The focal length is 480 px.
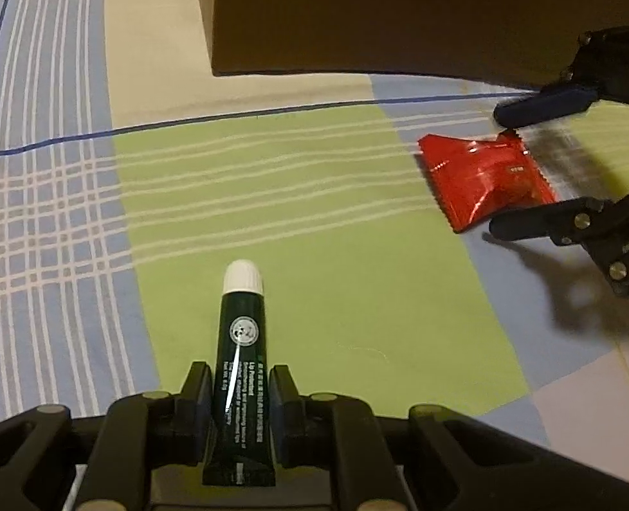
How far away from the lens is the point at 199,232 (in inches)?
7.79

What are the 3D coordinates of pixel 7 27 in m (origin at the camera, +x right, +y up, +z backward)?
(-0.191, 0.150, -0.235)

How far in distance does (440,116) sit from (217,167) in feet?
0.450

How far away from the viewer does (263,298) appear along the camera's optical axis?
0.595 ft

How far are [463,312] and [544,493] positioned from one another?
149mm

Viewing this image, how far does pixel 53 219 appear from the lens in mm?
185

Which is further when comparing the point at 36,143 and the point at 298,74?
the point at 298,74

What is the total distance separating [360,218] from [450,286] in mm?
52

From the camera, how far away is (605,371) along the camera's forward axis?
20.8 centimetres

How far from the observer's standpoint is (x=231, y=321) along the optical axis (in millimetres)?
166

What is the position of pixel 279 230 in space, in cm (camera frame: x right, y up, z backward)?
(-1.5, 1.1, -20.7)

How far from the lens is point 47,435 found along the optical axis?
0.244ft

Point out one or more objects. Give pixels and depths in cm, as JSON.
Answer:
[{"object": "checked tabletop", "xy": [46, 211], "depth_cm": 18.6}, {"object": "dark green tube", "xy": [240, 365], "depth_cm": 15.2}]

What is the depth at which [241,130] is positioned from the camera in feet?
0.754

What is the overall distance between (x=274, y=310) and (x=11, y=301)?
0.355 ft

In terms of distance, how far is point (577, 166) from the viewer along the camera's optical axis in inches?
11.00

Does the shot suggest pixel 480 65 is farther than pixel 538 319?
Yes

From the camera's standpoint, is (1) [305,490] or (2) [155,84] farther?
(2) [155,84]
